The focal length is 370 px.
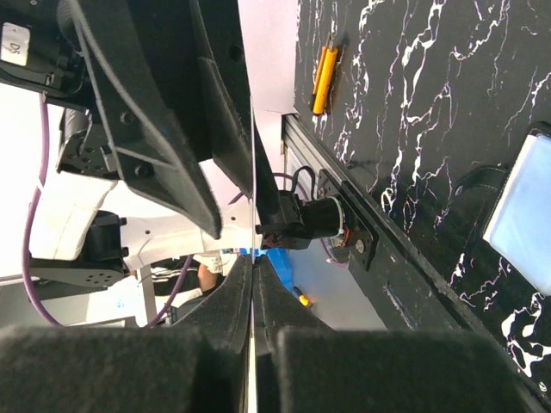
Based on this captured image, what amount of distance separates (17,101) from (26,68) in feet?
1.688

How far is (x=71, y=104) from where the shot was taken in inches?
10.31

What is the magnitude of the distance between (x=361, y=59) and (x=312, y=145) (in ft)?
0.768

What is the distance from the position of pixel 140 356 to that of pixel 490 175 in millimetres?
339

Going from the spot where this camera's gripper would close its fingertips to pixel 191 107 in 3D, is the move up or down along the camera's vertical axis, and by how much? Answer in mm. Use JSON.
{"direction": "up", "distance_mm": 69}

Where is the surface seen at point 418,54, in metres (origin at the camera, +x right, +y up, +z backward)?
(0.142, 0.151, -0.376)

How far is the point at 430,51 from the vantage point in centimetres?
35.9

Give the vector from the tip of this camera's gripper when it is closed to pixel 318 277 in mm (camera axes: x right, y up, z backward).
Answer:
(97, -125, -621)

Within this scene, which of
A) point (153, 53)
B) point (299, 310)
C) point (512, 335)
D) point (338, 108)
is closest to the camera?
point (299, 310)

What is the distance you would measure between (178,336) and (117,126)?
166 mm

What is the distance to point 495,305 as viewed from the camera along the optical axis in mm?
327

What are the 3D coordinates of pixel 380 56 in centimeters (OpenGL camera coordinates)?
(12.1, 17.5, -44.1)

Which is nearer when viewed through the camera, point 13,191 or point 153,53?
point 153,53

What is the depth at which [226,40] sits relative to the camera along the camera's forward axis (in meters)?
0.179

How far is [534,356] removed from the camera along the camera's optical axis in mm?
296

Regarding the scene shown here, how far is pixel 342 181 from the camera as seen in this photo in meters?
0.598

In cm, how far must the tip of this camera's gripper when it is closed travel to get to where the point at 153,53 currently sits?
10.2

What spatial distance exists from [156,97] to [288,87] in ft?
2.168

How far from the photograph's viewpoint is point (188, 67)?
179mm

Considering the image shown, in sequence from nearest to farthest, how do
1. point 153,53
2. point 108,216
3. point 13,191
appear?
point 153,53 → point 108,216 → point 13,191

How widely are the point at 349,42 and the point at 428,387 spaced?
1.757ft

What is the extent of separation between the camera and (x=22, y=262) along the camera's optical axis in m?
0.389

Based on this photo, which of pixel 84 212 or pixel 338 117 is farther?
pixel 338 117

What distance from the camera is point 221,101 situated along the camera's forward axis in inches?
6.85

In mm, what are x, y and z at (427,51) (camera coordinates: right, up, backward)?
(145, 148, -363)

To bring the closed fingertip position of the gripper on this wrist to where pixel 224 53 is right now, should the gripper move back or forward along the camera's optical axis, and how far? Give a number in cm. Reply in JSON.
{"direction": "forward", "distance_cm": 2.8}

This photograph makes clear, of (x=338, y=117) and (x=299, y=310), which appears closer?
(x=299, y=310)
